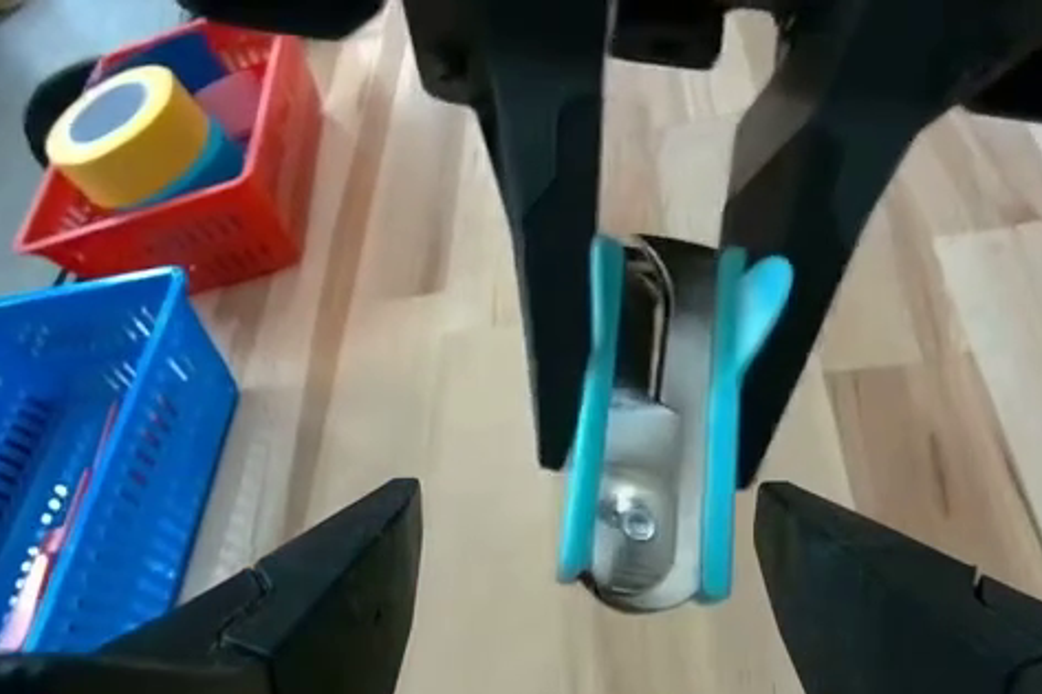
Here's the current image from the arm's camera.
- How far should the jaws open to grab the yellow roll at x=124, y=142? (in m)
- Close to 0.057 meters.
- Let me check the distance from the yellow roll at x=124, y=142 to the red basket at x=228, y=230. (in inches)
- I get 1.9 inches.
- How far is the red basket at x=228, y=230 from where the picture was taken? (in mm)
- Close to 302 millimeters.
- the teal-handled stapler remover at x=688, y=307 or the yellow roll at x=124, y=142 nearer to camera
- The teal-handled stapler remover is nearer.
